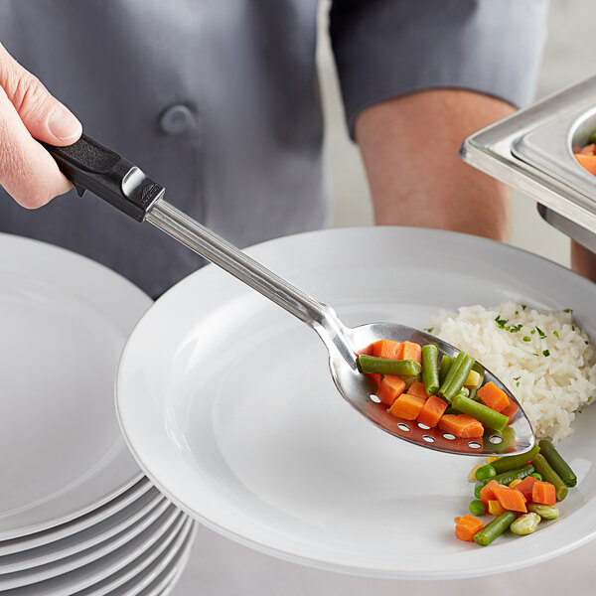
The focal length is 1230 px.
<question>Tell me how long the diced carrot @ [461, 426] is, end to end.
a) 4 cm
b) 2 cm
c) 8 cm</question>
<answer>b) 2 cm</answer>
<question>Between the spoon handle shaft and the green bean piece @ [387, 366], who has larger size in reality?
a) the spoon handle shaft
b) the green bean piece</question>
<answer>a) the spoon handle shaft</answer>
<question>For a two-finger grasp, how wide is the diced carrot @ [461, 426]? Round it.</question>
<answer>1 cm</answer>
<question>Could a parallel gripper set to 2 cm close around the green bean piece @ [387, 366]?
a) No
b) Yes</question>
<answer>b) Yes</answer>
